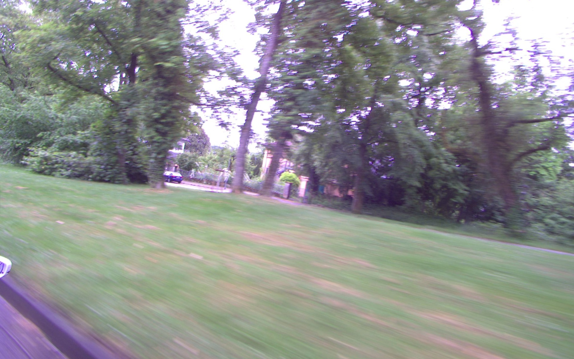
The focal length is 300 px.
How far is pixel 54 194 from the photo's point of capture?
9.32 m

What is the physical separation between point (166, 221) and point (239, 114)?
28.3 feet

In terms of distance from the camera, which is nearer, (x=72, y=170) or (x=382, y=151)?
(x=72, y=170)

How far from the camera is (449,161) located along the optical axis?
946 inches

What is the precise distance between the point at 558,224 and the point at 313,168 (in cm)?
1996

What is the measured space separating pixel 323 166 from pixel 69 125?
19.2 metres

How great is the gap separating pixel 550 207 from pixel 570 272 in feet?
92.8

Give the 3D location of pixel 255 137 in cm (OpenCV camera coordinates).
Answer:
(-142, -211, 1280)

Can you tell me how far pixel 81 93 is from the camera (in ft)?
51.6

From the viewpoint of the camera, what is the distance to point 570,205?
24.1 m

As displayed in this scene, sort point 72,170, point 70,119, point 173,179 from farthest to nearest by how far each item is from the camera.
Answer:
point 173,179
point 70,119
point 72,170

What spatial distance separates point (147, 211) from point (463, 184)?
2296cm

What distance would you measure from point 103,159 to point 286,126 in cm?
1045

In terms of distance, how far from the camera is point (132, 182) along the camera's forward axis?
718 inches

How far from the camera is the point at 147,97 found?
12.5 metres

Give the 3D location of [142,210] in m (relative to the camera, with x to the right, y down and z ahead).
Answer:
(-3.83, 0.58, 7.76)

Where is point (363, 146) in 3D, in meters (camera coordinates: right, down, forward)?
(5.51, -2.92, 21.60)

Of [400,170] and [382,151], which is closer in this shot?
[400,170]

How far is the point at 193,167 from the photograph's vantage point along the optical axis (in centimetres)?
4632

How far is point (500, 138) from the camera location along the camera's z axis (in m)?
14.9

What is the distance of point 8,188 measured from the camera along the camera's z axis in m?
9.55

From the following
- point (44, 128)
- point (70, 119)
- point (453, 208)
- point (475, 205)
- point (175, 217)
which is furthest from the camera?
point (453, 208)
